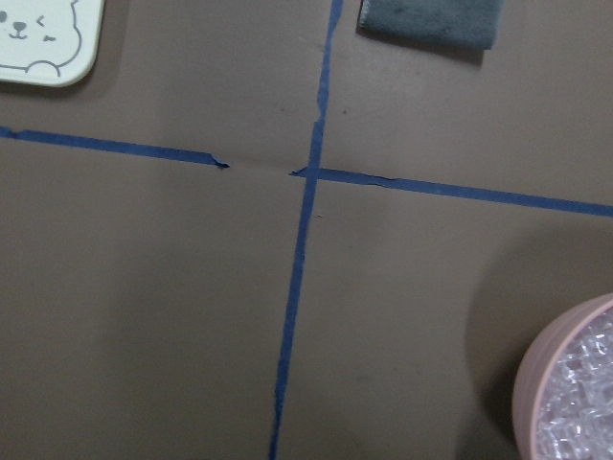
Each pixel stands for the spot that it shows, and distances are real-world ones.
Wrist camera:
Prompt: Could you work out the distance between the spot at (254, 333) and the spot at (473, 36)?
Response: Roughly 31.7 cm in a straight line.

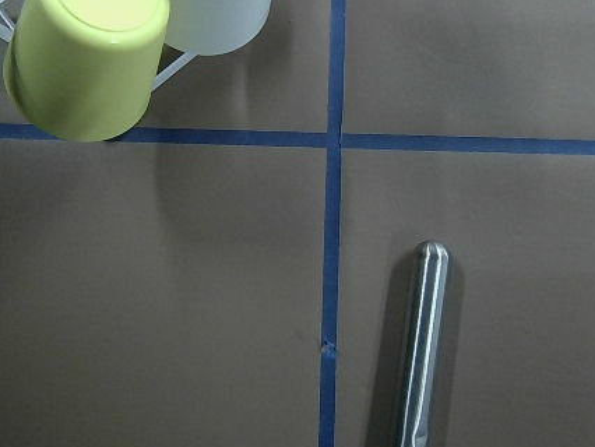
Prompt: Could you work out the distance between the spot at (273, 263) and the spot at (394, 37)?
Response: Roughly 16.8 cm in a straight line.

